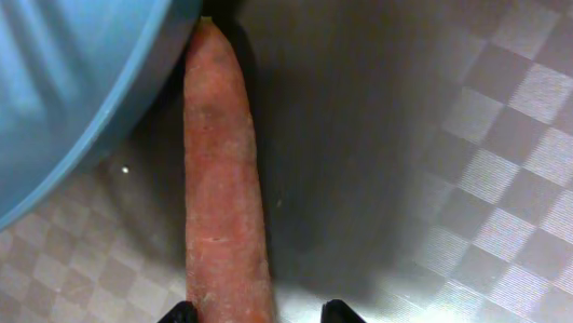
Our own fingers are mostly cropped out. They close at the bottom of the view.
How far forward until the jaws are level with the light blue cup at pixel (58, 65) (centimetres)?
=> 5.0
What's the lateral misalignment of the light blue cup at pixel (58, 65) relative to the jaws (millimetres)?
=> left by 64
